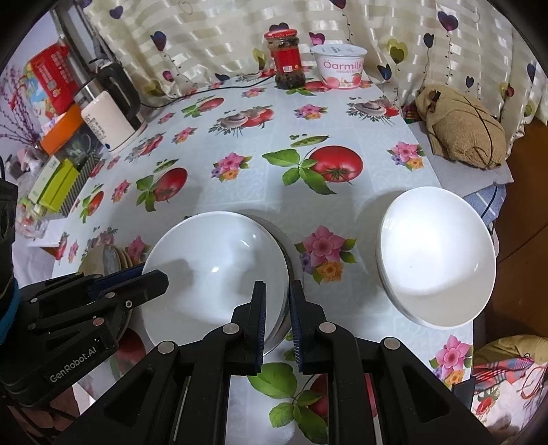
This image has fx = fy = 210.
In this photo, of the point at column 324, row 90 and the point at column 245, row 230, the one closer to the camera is the point at column 245, row 230.
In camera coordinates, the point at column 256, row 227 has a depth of 0.137 m.
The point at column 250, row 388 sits 0.146 m from the camera.
